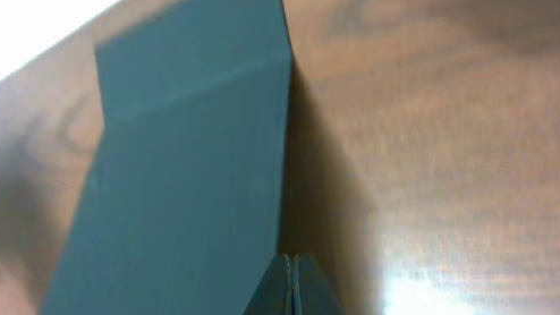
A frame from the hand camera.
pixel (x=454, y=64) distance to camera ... 19.1 cm
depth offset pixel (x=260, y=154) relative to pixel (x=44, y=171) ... -18.1 cm
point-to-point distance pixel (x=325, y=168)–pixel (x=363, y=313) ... 9.0 cm
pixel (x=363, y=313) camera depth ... 22.2 cm
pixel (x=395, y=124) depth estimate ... 20.8 cm
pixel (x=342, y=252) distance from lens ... 22.7 cm
